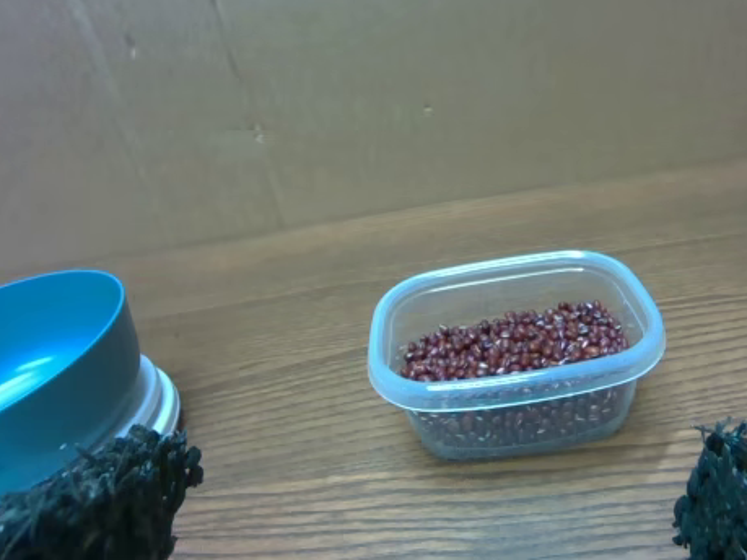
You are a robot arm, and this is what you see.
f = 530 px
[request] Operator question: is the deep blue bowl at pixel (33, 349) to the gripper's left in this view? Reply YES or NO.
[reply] YES
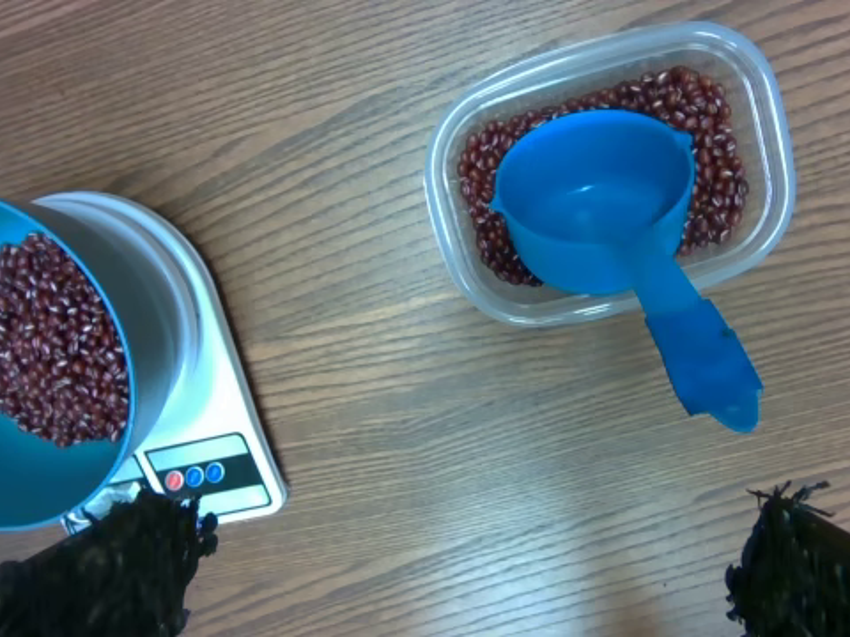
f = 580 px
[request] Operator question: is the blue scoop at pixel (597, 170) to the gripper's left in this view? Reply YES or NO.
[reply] NO
